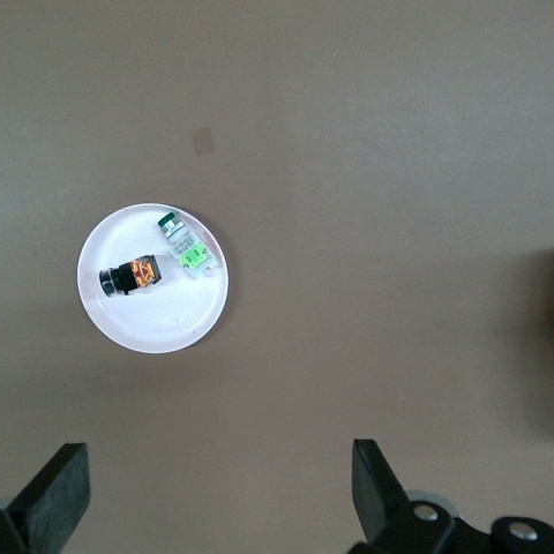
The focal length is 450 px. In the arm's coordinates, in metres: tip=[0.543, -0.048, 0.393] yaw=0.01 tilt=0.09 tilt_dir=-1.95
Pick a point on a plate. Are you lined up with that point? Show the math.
Plate: at (162, 317)
Where the gripper would land: (254, 278)
Gap right in the picture ~ -0.117 m
Gap up in the picture ~ -0.049 m
Picture right, in the arm's axes = (cos(yaw), sin(yaw)) = (cos(0.01), sin(0.01)) = (1.000, 0.010)
Picture up, in the arm's axes = (-sin(yaw), cos(yaw)) = (-0.010, 1.000)
Move = gap right * picture right + gap up * picture up = -0.117 * (1.000, 0.010) + (-0.049) * (-0.010, 1.000) = (-0.117, -0.050) m
Target = tip + move = (0.543, -0.048) + (-0.117, -0.050) = (0.426, -0.098) m
Distance to move = sqrt((-0.117)**2 + (-0.050)**2) = 0.127 m
Lined up (within 0.02 m)? 0.127 >= 0.02, so no
